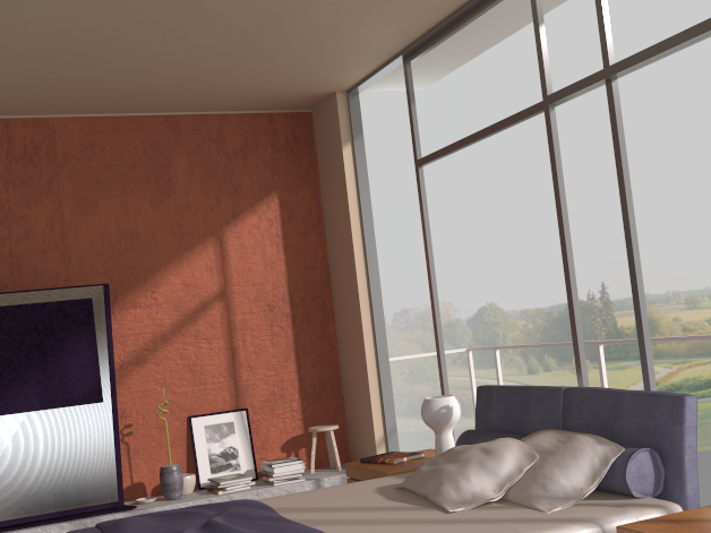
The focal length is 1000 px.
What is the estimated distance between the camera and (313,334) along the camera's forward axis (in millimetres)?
8068

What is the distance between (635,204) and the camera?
23346 millimetres

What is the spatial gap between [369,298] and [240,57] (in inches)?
83.9

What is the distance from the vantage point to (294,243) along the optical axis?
319 inches

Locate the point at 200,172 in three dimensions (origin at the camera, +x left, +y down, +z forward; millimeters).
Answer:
(1201, -732, 7875)

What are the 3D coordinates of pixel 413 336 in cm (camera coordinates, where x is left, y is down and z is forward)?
(-146, 175, 2496)

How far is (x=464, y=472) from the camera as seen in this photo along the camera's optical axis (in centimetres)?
414

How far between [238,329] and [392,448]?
1509 millimetres

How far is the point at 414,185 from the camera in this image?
25046 mm

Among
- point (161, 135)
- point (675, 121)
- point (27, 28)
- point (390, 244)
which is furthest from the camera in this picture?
point (390, 244)

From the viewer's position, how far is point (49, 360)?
6.93 m

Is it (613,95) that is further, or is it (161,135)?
(161,135)

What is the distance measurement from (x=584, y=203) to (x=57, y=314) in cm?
1841

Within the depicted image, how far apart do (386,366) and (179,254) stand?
1804 mm

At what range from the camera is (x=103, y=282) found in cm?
752

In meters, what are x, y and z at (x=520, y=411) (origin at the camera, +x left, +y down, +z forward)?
(-0.80, 0.71, 4.86)

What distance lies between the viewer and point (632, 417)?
403 centimetres

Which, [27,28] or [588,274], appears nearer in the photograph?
[27,28]

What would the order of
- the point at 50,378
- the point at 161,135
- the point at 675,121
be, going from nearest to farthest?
1. the point at 50,378
2. the point at 161,135
3. the point at 675,121

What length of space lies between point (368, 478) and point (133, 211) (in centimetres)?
320

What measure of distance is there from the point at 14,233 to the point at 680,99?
62.4 ft

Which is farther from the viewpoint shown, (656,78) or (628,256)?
(656,78)

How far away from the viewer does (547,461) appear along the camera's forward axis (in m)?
4.00
